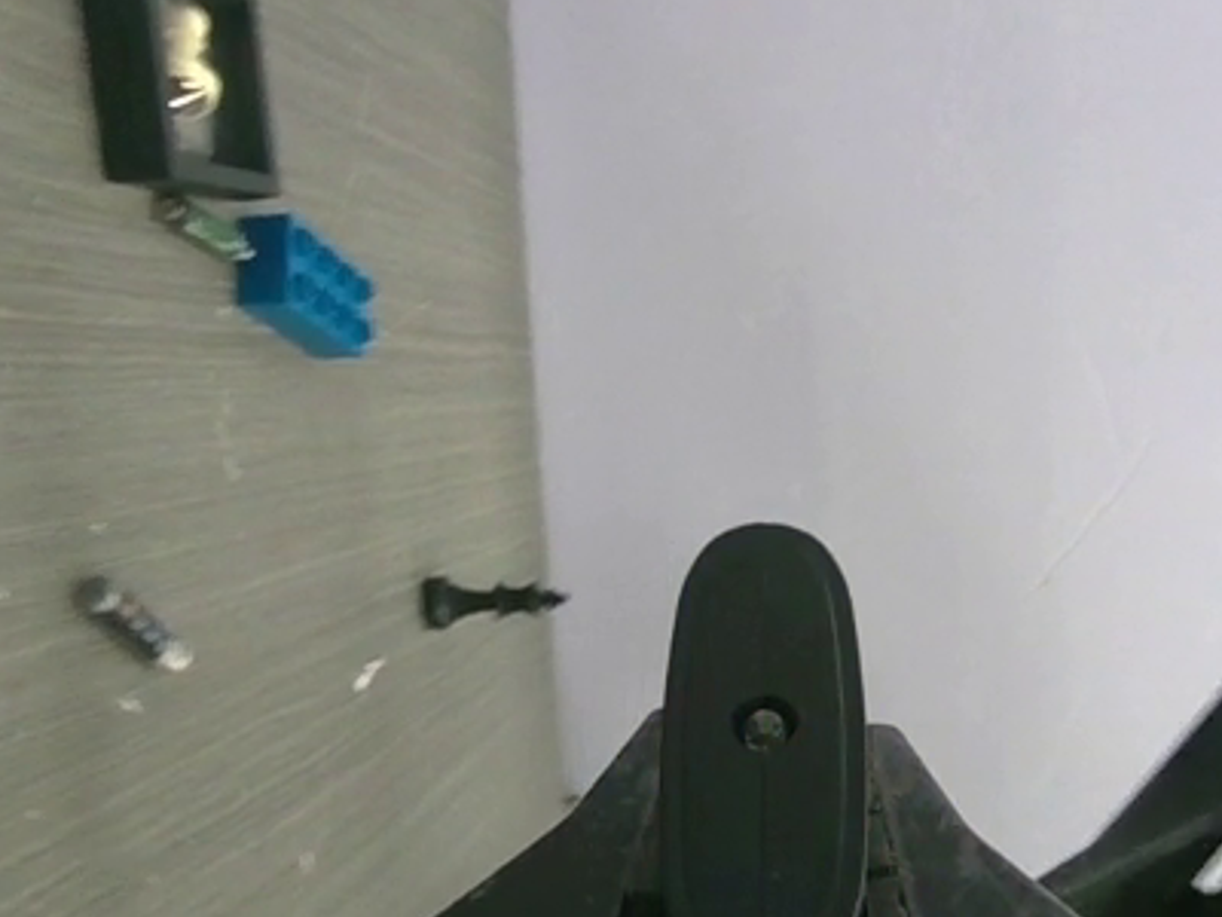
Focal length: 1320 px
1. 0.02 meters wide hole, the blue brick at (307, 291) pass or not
no
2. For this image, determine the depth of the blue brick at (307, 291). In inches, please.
roughly 17.5 inches
